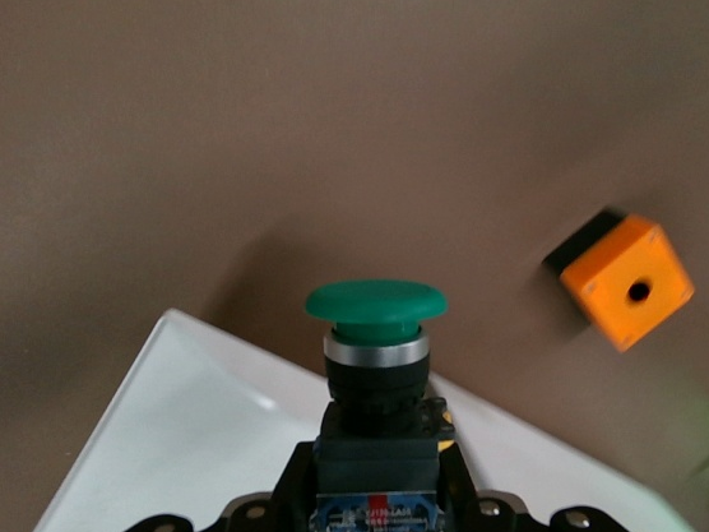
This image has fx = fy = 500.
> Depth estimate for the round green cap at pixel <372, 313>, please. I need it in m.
About 0.125 metres
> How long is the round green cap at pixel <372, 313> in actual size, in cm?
About 3.6 centimetres
